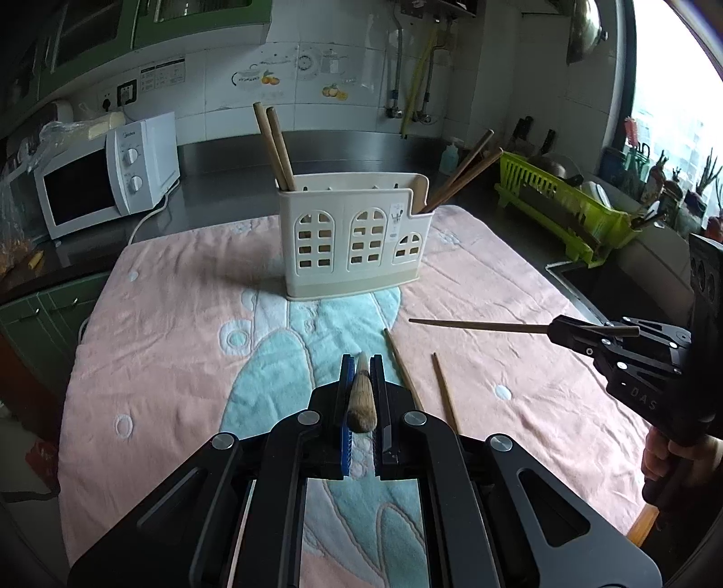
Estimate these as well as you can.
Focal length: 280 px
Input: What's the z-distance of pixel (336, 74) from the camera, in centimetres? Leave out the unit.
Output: 79.0
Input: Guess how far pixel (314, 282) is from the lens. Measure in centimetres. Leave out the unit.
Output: 33.9
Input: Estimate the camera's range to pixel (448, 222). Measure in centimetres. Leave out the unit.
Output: 58.4
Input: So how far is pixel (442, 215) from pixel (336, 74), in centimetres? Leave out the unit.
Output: 70.6
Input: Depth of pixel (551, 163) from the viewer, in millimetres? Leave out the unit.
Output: 656
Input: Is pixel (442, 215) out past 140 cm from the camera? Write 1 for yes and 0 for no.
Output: 0
